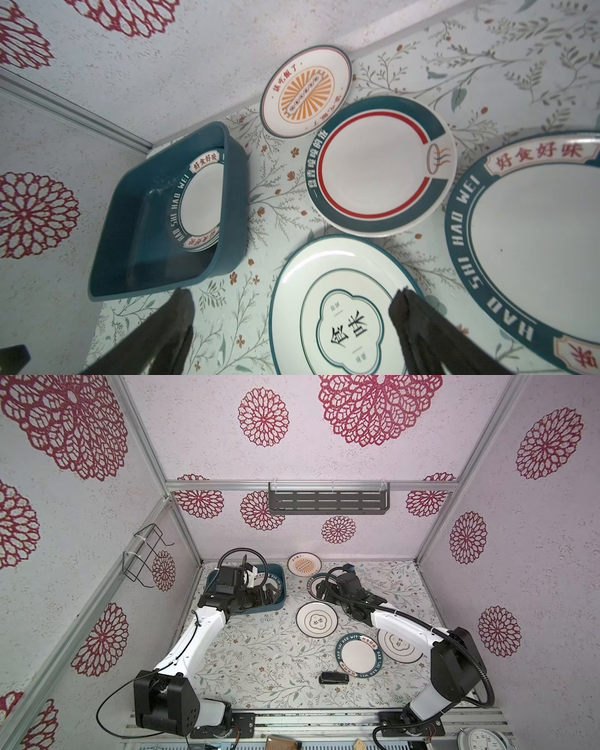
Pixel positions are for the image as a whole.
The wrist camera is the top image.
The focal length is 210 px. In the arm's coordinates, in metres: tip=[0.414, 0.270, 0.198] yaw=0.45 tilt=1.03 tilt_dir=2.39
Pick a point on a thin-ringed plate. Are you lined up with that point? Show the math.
Thin-ringed plate: pixel (341, 311)
Where the gripper would land if lowered vertically: (377, 296)
Gap right in the picture ≈ -0.043 m
Gap up in the picture ≈ -0.015 m
Picture right, in the arm's axes = (cos(yaw), sin(yaw)) = (cos(0.45), sin(0.45)) = (0.900, 0.435)
Picture up, in the arm's axes = (-sin(yaw), cos(yaw)) = (-0.435, 0.900)
Move = gap right · picture right + gap up · picture up = -0.043 · (0.900, 0.435) + (-0.015) · (-0.435, 0.900) = (-0.032, -0.032) m
New position = tip + move = (0.414, 0.270) + (-0.032, -0.032) = (0.382, 0.238) m
Distance to move = √((-0.032)² + (-0.032)²) = 0.045 m
Lined up (within 0.02 m)? 0.045 ≥ 0.02, so no
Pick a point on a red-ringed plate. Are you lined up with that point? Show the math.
Red-ringed plate: pixel (379, 166)
Where the gripper would land if lowered vertically: (377, 296)
Gap right in the picture ≈ 0.029 m
Gap up in the picture ≈ 0.141 m
Picture right, in the arm's axes = (cos(yaw), sin(yaw)) = (cos(0.45), sin(0.45)) = (0.900, 0.435)
Picture up, in the arm's axes = (-sin(yaw), cos(yaw)) = (-0.435, 0.900)
Move = gap right · picture right + gap up · picture up = 0.029 · (0.900, 0.435) + 0.141 · (-0.435, 0.900) = (-0.035, 0.140) m
New position = tip + move = (0.414, 0.270) + (-0.035, 0.140) = (0.379, 0.410) m
Distance to move = √((-0.035)² + 0.140²) = 0.144 m
Lined up (within 0.02 m)? 0.144 ≥ 0.02, so no
